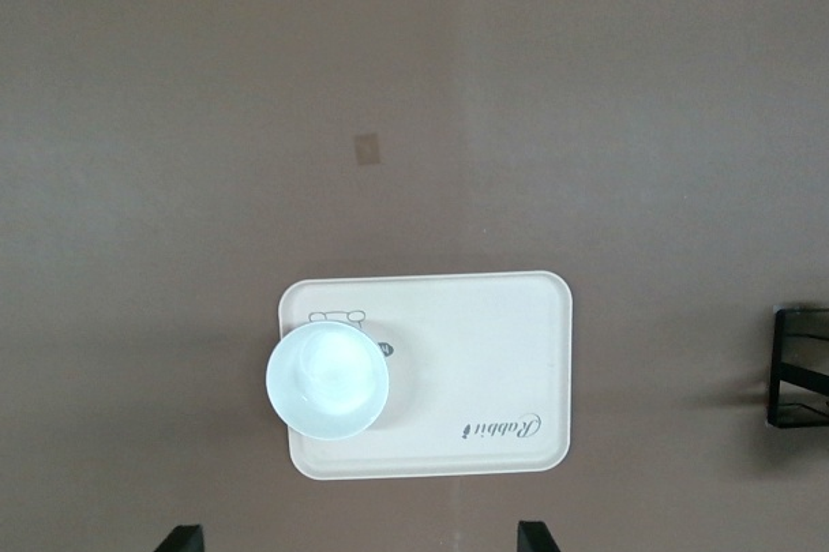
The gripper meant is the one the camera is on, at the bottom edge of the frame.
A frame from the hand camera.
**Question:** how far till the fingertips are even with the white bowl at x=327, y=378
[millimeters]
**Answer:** 390 mm

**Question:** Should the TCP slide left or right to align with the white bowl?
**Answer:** left

